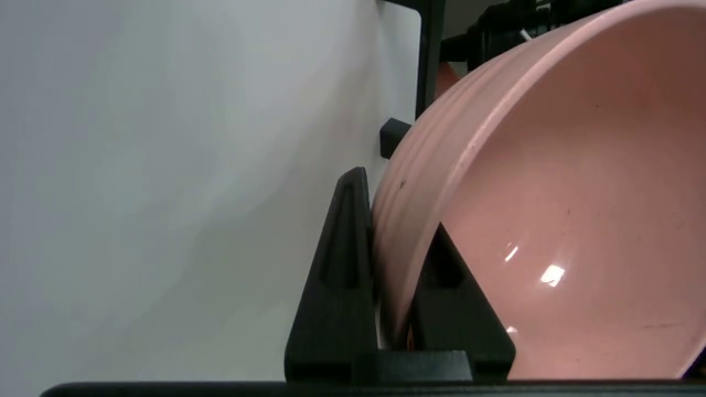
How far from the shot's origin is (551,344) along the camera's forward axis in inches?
6.43

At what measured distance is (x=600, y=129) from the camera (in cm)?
14.6

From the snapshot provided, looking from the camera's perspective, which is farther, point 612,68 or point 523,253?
point 523,253

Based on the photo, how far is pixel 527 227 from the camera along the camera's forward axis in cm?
16.7

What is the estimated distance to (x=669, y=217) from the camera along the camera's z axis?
0.153m

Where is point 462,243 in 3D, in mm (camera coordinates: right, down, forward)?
(49, 16, 160)

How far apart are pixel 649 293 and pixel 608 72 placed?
0.103 m

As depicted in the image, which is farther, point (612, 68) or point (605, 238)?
point (605, 238)

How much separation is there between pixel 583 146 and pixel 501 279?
0.226 feet

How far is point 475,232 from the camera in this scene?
0.161 meters

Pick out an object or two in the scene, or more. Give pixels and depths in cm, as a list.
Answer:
- bowl (552,221): 16.7 cm

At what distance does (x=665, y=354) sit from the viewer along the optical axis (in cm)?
15.0

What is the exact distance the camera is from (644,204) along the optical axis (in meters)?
0.157

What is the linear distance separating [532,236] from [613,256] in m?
0.038

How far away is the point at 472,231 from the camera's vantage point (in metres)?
0.160

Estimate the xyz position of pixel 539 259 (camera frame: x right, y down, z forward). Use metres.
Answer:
(0.089, 0.025, 0.170)

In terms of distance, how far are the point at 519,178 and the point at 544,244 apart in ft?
0.120
